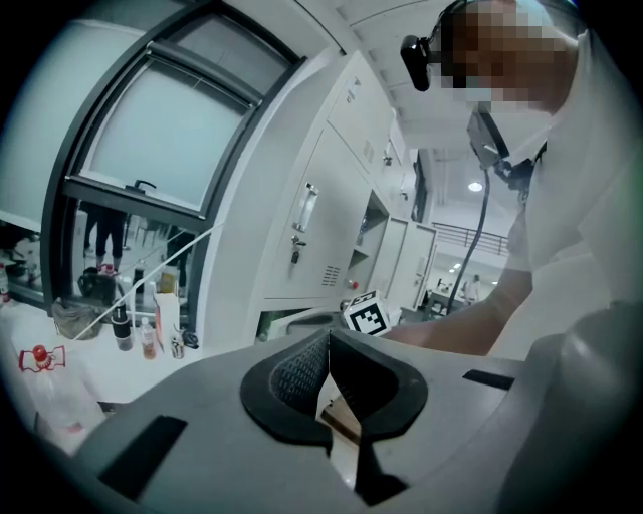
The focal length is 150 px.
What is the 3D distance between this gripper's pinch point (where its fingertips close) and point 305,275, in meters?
0.285

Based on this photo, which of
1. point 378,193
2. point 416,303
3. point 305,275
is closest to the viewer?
point 305,275

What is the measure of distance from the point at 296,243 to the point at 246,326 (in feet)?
0.698

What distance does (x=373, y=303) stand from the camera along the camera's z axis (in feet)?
0.782

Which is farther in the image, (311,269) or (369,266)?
(369,266)

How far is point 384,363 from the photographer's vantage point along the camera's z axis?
5.8cm

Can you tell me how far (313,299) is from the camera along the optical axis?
43.6cm

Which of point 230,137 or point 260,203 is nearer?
point 260,203

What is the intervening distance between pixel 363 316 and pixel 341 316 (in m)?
0.070

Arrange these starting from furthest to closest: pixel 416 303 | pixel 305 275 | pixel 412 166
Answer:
pixel 412 166, pixel 416 303, pixel 305 275

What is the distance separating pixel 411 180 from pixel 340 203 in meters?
0.832

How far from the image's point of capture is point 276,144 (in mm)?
349

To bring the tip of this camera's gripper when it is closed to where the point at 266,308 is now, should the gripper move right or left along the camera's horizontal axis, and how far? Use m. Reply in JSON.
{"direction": "left", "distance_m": 0.139}

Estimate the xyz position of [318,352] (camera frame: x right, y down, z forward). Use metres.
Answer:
(-0.004, 0.061, 0.086)

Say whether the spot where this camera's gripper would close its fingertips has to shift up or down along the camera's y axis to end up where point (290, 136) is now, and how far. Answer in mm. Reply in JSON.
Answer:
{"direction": "up", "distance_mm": 355}

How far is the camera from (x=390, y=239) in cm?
72.9

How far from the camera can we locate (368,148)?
0.458m

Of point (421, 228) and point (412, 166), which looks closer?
point (421, 228)

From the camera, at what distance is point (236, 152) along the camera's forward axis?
27.62 inches

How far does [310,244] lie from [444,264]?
6.586 metres

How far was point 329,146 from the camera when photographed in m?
0.336

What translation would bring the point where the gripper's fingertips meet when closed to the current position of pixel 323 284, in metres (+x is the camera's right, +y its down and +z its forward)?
(-0.014, 0.033, 0.340)

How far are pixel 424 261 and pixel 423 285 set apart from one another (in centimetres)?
11.9

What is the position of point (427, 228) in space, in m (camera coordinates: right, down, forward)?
(0.512, -0.138, 0.670)

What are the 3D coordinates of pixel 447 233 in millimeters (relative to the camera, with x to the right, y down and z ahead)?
(4847, -897, 5029)

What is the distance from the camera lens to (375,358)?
6.3 centimetres

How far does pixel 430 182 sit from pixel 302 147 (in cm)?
619.5
